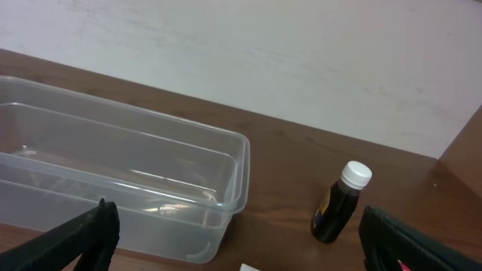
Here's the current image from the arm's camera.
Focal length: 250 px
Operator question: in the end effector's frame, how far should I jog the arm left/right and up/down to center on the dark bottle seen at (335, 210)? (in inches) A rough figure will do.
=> 5 inches right, then 5 inches down
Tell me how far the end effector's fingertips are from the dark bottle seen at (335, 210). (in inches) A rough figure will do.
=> About 9 inches
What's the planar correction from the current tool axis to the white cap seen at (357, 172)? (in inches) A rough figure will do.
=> 5 inches right, then 3 inches down
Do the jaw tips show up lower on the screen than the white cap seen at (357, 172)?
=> Yes
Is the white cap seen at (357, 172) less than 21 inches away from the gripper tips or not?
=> Yes
